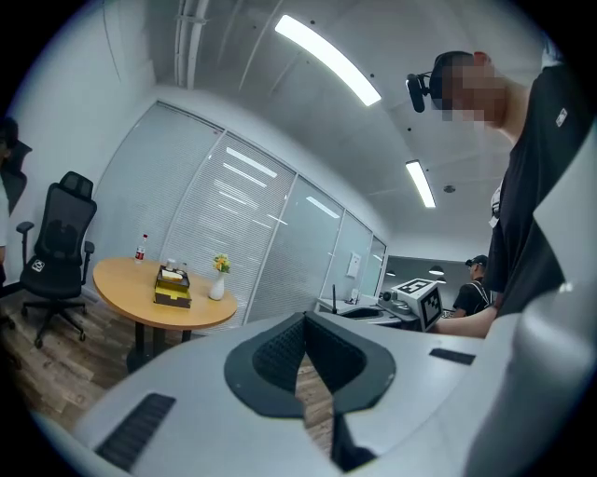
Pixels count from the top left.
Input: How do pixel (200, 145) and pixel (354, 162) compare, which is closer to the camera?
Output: Pixel (200, 145)
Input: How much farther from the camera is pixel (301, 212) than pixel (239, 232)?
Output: Approximately 0.43 m
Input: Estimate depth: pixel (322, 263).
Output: Approximately 2.19 m
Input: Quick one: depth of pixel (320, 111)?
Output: Approximately 1.72 m
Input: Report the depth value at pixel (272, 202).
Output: Approximately 1.74 m
